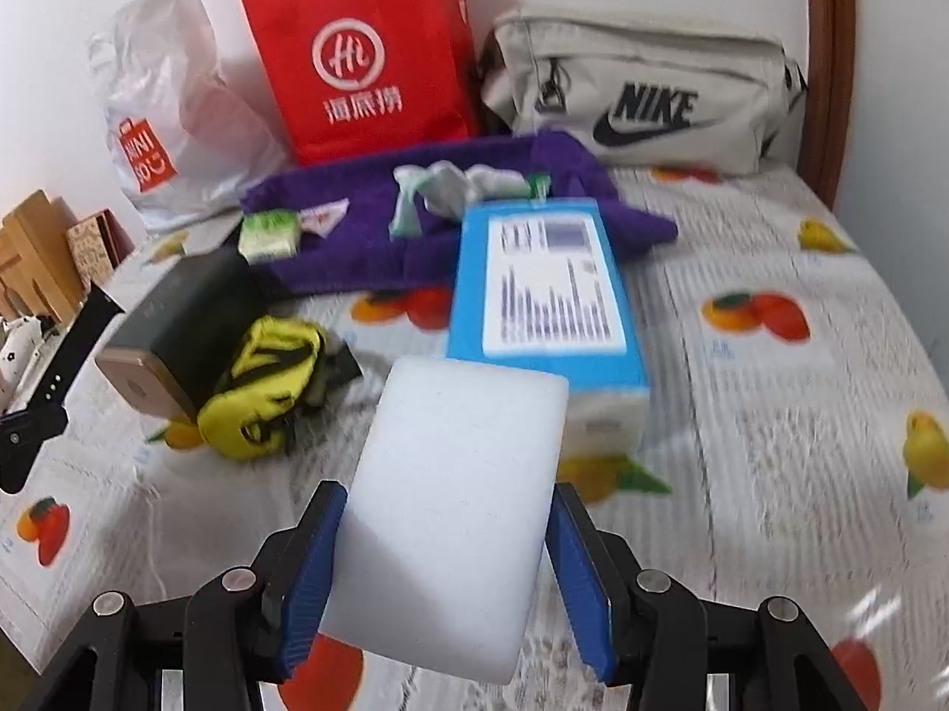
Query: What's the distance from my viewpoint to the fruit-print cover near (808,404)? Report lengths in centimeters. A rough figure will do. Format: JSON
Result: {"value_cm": 21}
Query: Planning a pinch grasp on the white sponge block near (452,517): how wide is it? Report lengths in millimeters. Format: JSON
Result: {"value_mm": 49}
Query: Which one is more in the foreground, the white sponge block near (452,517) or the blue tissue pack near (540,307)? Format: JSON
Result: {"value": "white sponge block"}
